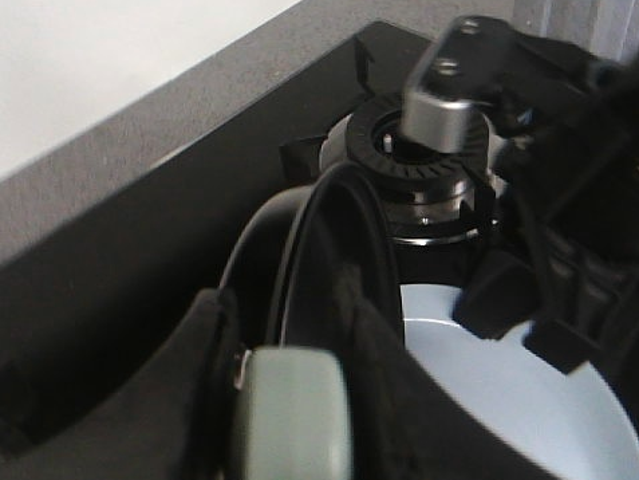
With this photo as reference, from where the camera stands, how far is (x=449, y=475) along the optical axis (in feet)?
0.227

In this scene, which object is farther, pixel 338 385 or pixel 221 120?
pixel 221 120

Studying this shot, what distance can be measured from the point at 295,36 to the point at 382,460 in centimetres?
66.2

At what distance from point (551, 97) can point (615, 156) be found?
0.104 feet

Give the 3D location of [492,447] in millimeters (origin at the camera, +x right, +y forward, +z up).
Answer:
(19, 76, -23)

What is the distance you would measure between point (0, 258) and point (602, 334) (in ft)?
1.462

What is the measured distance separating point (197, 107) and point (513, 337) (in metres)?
0.396

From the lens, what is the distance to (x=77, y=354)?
0.446 metres

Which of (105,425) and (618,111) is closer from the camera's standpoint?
(105,425)

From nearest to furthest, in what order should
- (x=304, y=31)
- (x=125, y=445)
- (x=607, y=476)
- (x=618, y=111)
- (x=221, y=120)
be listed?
(x=125, y=445), (x=618, y=111), (x=607, y=476), (x=221, y=120), (x=304, y=31)

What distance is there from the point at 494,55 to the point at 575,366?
4.72 inches

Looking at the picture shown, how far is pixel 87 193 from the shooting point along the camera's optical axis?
558mm

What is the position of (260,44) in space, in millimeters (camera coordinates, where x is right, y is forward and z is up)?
(-63, 691, 209)

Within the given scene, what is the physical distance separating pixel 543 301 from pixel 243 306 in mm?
149

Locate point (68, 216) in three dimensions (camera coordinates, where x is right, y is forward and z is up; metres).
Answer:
(-0.209, 0.541, 0.019)

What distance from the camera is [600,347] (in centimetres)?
24.0

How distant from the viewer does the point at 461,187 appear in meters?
0.482

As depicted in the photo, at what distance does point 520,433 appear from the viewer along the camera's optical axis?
1.126 feet

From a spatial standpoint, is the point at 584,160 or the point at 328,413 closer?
the point at 328,413

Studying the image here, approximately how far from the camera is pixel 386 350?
0.325 feet

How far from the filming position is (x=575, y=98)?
24.8cm

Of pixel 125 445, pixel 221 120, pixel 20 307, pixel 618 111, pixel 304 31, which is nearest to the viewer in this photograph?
pixel 125 445

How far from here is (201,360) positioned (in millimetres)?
95
